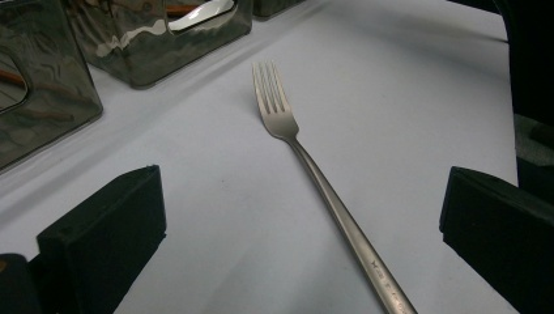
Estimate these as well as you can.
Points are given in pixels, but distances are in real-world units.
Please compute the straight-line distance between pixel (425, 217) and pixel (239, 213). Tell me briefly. About 4.3 in.
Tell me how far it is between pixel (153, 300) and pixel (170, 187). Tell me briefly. Looks like 2.3 in.
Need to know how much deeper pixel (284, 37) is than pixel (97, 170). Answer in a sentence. The gap is 5.7 in.
